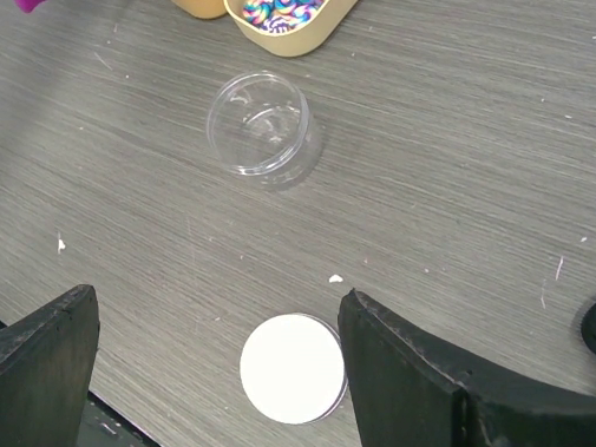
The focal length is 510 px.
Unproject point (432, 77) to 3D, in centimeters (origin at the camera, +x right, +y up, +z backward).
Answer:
(10.6, 11.8, -43.4)

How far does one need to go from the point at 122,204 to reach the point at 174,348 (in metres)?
0.15

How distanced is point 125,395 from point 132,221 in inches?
6.34

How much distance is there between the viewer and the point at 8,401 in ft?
0.27

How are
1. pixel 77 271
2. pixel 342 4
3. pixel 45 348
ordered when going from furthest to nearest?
pixel 77 271 → pixel 342 4 → pixel 45 348

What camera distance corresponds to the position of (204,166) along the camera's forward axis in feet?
1.54

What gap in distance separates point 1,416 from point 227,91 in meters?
0.37

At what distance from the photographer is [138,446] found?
1.357 feet

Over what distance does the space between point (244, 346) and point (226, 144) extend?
0.560ft

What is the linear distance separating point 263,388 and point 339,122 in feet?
0.75

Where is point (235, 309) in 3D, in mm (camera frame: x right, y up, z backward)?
(-53, -73, -425)

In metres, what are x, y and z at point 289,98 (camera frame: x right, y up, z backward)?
(-0.008, 0.103, -0.427)

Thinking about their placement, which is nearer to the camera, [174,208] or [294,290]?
[294,290]

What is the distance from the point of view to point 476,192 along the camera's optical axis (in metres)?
0.40

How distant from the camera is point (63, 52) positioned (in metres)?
0.56

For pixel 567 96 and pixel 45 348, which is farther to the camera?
pixel 567 96

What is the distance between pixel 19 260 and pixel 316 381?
336 millimetres

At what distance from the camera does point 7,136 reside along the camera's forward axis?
54.8 centimetres

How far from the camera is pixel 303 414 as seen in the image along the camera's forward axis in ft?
1.24

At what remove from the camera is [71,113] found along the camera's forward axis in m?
0.53

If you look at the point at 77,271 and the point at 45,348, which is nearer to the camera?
the point at 45,348

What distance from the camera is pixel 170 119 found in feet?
1.62

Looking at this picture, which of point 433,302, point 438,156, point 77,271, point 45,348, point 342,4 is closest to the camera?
point 45,348
